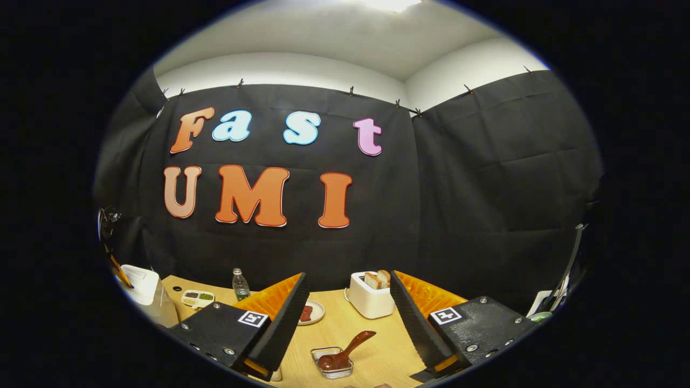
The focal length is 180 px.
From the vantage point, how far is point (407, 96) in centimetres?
179.1

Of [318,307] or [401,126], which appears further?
[401,126]

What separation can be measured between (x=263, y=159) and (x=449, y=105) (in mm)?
1184

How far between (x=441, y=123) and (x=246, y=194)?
1.233 m

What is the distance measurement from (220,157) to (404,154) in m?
1.085

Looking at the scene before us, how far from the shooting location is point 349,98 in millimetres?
1003

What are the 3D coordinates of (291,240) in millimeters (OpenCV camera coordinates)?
(-274, 237, 802)

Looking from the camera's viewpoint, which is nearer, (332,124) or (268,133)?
(268,133)

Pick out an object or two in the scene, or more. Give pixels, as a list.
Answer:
- wooden spoon (345, 347)

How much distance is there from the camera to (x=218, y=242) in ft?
2.203

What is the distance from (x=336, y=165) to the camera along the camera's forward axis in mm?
918

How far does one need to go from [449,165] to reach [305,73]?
1.797 m

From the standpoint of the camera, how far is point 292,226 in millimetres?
812

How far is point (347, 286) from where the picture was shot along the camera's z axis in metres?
0.864

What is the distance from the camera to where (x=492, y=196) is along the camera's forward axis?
1.968ft

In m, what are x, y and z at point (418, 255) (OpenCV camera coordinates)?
(0.454, 0.414, 0.980)

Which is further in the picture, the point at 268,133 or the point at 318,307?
the point at 268,133

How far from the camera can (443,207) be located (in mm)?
867
